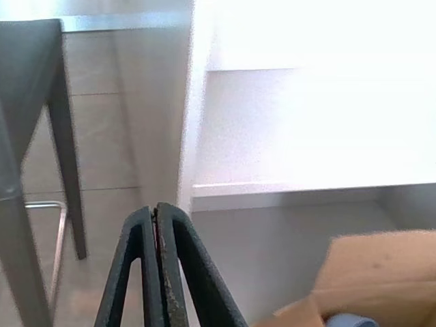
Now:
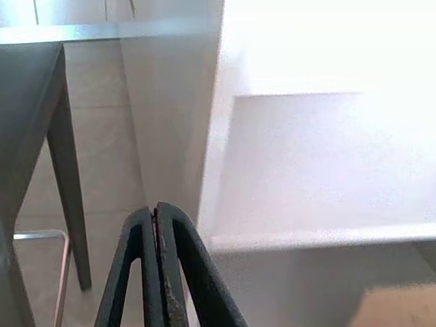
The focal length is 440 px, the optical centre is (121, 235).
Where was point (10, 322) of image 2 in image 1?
[18, 251]
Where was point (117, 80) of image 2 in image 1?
[111, 69]
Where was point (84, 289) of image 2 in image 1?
[81, 259]
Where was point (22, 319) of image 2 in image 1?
[28, 249]
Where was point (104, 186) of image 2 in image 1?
[99, 166]
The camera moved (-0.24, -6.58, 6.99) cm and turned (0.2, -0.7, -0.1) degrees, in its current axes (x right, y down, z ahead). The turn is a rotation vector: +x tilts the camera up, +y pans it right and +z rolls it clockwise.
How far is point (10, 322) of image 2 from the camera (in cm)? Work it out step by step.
In image 1: (18, 251)
Lens distortion: small
Without the rotation = (18, 251) rotated by (-0.2, 0.7, 0.1) degrees = (24, 252)
Parallax in y = 252 − 322 = -70 px
Pixels from centre = 252 − 235 = 17 px
Depth = (focal length × move down − pixels from centre × move ahead) ÷ parallax = (440 × (-6.58) − 17 × 6.99) ÷ (-70) = (-2895.2 − 118.83) ÷ (-70) = -3014.03 ÷ (-70) = 43.1 cm
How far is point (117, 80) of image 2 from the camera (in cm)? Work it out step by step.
In image 1: (111, 69)
Lens distortion: small
Without the rotation = (111, 69) rotated by (-0.2, 0.7, 0.1) degrees = (117, 71)
Parallax in y = 71 − 80 = -9 px, too small to triangulate
Depth by eye ≈ 176.2 cm
